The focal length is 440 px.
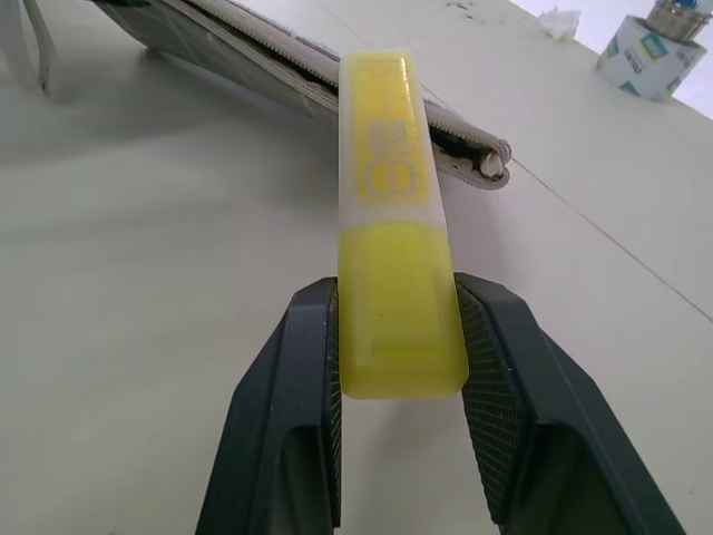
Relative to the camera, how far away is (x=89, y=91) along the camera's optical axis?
0.709 feet

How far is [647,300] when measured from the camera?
0.742 feet

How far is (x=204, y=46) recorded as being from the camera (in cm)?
20.3

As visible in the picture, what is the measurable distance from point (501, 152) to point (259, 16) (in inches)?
4.25

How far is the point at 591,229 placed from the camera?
0.261m

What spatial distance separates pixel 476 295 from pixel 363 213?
0.034m

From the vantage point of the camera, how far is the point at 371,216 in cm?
10.2

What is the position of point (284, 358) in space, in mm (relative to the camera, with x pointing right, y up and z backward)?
(-10, -14, -67)

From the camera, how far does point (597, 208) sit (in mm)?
282

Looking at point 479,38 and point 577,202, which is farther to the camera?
point 479,38

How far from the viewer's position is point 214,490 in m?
0.056

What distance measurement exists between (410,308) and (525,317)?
0.073 feet

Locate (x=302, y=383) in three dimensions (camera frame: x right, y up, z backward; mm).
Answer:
(-7, -17, -63)

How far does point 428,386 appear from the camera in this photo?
0.081m

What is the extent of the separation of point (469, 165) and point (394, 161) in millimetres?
73

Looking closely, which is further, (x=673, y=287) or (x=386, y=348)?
(x=673, y=287)

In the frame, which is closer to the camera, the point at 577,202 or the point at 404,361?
the point at 404,361

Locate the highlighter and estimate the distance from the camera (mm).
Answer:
(393,222), 100 mm
